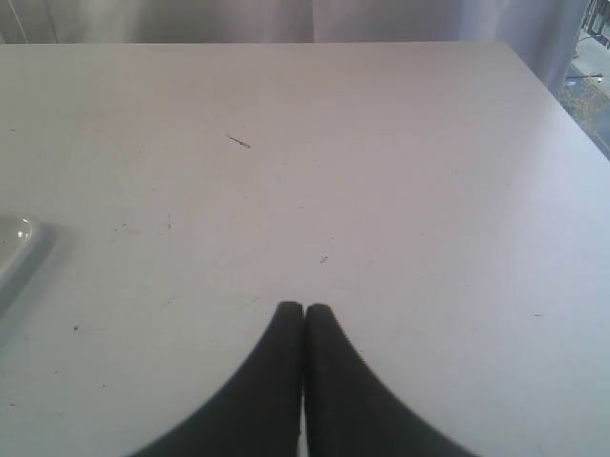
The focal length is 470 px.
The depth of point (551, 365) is 10.8 in.
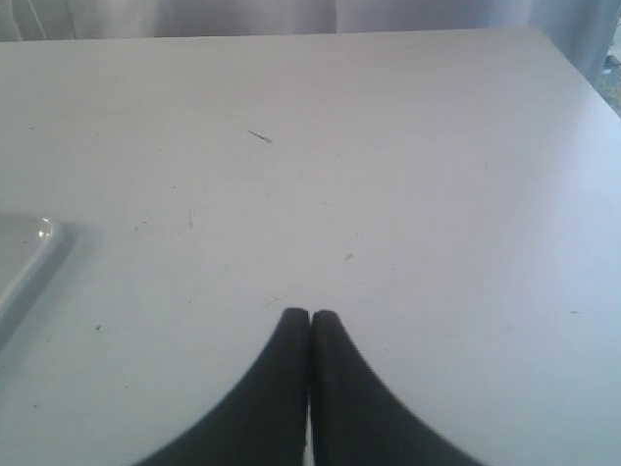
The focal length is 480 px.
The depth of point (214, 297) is 12.8 in.
